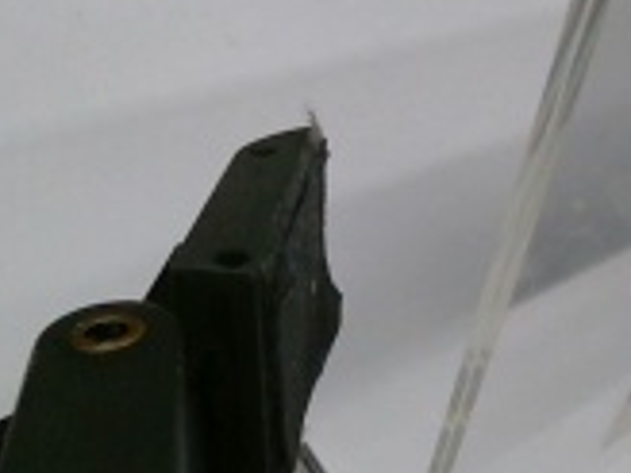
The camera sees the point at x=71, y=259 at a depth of 296 mm.
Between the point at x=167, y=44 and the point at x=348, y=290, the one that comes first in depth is the point at x=348, y=290.
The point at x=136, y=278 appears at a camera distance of 297 mm.
